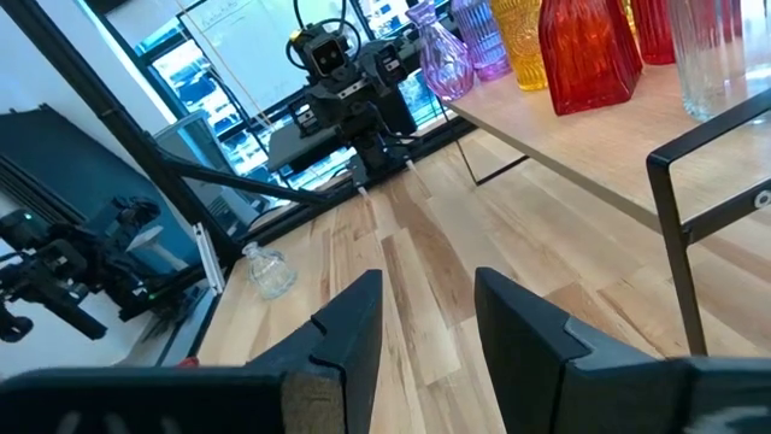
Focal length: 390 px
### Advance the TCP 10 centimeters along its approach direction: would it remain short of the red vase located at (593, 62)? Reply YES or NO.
YES

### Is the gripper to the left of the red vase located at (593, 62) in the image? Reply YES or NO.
YES

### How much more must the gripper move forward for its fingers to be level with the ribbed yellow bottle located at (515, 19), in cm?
28.3 centimeters

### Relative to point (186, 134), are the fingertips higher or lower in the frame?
Lower

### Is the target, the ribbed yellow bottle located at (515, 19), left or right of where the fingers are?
Right

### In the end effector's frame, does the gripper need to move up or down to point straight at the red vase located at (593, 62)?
Up

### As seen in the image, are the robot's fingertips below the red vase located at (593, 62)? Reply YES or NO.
YES

